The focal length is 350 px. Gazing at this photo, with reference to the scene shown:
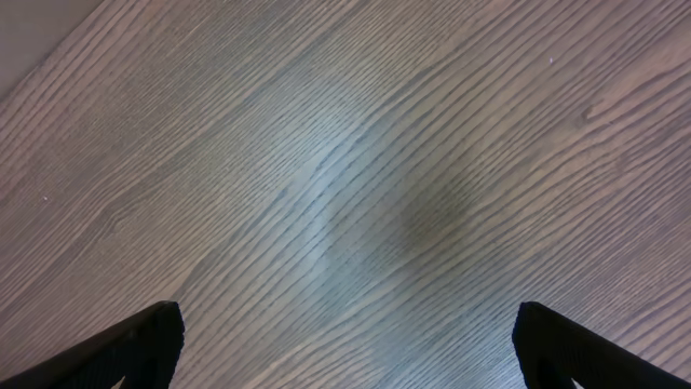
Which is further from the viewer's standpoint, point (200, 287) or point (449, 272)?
point (200, 287)

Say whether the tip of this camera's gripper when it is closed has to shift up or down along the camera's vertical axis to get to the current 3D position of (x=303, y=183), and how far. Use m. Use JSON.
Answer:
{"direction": "up", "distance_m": 0.044}

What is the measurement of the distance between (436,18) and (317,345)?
1.034 ft

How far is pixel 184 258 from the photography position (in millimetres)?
336

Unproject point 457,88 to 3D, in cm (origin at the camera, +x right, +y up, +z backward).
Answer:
(10.1, 9.3, -30.8)

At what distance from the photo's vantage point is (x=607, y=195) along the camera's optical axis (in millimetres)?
300

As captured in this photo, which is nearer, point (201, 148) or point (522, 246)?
point (522, 246)

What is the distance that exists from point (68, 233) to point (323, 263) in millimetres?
257

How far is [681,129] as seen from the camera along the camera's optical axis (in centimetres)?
29.3

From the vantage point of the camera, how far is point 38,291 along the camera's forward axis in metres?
0.350

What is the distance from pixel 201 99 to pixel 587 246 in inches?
14.68

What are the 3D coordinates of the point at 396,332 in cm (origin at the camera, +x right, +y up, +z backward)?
(5.0, -12.7, -32.0)

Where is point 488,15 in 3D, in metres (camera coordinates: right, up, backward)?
(0.128, 0.155, -0.303)

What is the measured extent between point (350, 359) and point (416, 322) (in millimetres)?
71

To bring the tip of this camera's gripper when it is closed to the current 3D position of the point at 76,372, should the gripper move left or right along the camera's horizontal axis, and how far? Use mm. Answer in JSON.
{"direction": "left", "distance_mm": 46}

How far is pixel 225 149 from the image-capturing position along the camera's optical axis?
328 millimetres

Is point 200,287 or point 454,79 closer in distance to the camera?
point 454,79

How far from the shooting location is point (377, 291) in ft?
1.051

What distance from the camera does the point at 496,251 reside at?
31.0 cm

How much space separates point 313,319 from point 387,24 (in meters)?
0.277

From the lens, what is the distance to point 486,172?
30.8 cm

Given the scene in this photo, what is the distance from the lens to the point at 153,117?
13.11 inches

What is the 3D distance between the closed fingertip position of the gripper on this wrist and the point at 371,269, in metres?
0.230

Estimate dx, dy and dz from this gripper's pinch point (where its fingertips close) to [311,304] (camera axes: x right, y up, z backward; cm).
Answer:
(-2.9, -6.9, -23.1)

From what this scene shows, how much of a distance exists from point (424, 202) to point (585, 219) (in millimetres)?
139
